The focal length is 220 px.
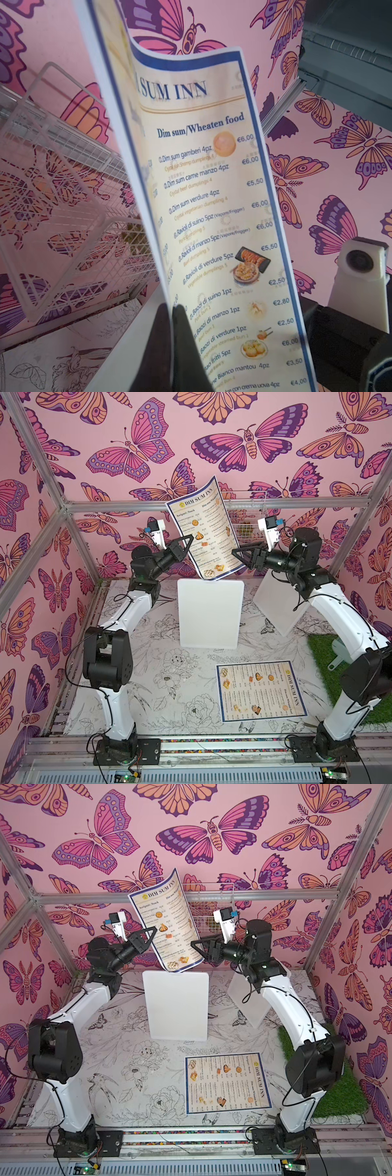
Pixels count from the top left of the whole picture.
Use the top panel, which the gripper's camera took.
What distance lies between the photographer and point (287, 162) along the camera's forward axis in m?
0.786

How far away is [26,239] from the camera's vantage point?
0.318 metres

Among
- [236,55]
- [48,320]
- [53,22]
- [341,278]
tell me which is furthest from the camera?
[48,320]

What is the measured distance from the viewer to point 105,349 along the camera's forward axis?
547 millimetres

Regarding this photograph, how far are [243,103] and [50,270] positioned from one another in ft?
1.500

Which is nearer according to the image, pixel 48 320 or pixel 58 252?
pixel 58 252

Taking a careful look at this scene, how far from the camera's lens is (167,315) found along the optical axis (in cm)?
8.5

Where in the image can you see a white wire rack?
(59,217)

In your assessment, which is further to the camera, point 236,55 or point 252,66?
point 252,66

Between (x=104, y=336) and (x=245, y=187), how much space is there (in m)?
0.627

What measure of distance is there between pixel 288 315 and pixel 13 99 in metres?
0.268

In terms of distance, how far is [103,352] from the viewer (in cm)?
53.8

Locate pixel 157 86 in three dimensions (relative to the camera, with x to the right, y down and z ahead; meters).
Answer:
(-0.021, -0.054, 0.114)

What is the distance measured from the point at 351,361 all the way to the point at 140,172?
11.15 inches

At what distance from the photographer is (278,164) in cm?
79.3

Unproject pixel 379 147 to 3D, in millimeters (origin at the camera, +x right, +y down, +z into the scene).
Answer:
(544, -138, 724)

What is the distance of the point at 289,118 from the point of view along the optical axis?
0.813m

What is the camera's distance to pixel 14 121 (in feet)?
0.578
